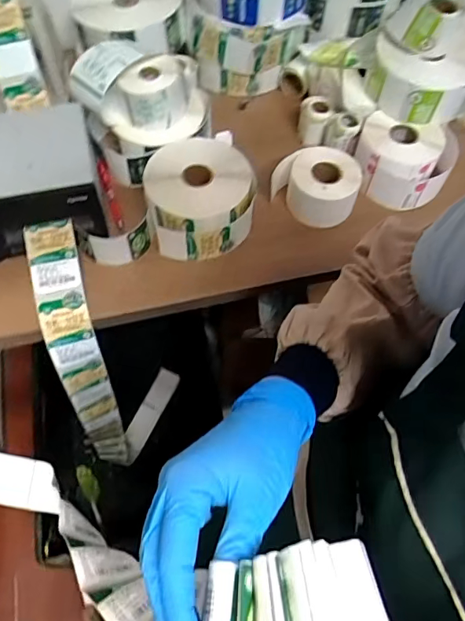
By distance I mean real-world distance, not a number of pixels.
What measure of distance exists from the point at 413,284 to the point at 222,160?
0.417 m

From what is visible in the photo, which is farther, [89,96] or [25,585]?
[25,585]

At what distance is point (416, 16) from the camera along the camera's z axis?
66.2 cm

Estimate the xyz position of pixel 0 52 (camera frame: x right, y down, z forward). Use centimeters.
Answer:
(-32.7, -36.3, 67.6)

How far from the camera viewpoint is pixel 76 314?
25.64 inches

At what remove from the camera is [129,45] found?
2.256ft

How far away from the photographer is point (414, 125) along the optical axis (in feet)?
2.398

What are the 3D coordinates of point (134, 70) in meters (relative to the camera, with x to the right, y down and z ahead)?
(-0.137, -0.336, 0.672)

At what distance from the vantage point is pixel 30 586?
1.283 m

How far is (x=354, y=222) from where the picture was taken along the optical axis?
729 mm

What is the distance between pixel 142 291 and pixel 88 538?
31.1cm

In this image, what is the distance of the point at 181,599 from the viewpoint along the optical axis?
24.8 centimetres

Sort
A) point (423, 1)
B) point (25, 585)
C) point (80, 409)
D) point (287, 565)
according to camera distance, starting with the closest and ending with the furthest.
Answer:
1. point (287, 565)
2. point (423, 1)
3. point (80, 409)
4. point (25, 585)

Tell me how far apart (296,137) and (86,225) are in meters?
0.377

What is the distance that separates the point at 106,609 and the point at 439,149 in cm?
69.4

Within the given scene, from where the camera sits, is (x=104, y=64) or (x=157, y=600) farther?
(x=104, y=64)

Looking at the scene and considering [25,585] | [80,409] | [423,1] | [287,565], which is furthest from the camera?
[25,585]

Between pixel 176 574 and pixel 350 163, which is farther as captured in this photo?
pixel 350 163

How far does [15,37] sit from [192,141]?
0.277 metres

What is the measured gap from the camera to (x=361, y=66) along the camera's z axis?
2.523ft

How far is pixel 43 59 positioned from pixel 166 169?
300 millimetres

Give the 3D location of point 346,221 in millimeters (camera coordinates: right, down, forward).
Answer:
(173, -136, 732)

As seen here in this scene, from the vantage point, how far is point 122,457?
1119 mm
